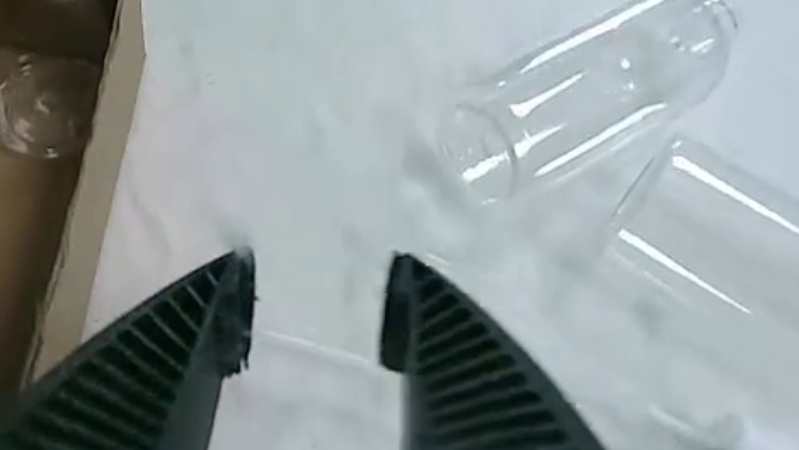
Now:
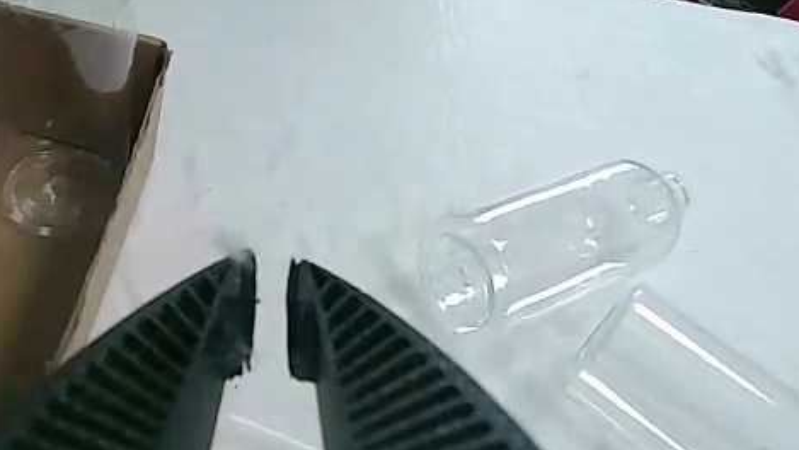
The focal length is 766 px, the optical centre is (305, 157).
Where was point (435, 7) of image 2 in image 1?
out of view
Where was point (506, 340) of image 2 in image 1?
[536, 205]
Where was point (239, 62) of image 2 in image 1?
out of view
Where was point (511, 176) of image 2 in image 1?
[537, 21]
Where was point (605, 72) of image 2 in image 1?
out of view
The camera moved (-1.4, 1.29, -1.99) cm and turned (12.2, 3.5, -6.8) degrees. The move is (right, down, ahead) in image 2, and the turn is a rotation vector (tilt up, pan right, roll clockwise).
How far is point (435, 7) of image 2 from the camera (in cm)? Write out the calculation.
Match in image 1: out of view, so can't triangulate
Estimated depth ≈ 39.1 cm
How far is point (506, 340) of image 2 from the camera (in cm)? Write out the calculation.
Match in image 1: (536, 205)
Lens distortion: small
Without the rotation = (536, 205) rotated by (-12.2, -3.5, 6.8) degrees = (477, 396)
Parallax in y = 396 - 340 = 56 px
Pixels from centre = 396 - 157 = 239 px
Depth = (focal length * move down - pixels from centre * move ahead) / parallax = (766 * 1.29 - 239 * (-1.99)) / 56 = (988.14 - (-475.61)) / 56 = 1463.75 / 56 = 26.1 cm
